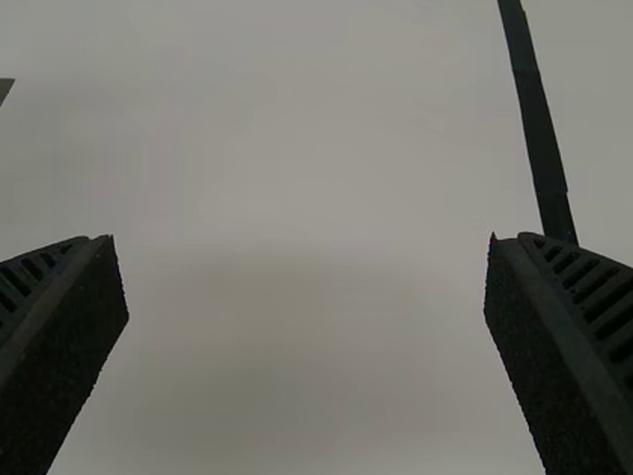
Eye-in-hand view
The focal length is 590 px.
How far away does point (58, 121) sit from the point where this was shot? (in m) Roughly 0.368 meters.
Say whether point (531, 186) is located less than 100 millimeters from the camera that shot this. no
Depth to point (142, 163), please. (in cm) Somewhere near 34.9 centimeters.
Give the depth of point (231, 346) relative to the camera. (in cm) Roughly 28.6 centimeters.
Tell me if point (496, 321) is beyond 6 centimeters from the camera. yes
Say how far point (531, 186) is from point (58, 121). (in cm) roughly 28.9 centimeters
